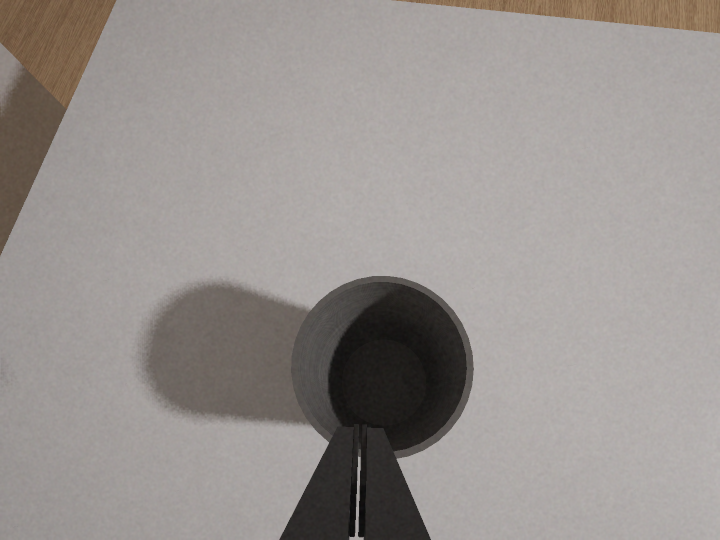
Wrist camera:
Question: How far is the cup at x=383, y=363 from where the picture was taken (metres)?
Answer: ~0.293m

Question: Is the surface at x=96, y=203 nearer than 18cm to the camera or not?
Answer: no

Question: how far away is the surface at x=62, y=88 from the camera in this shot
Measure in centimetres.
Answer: ~116.6cm

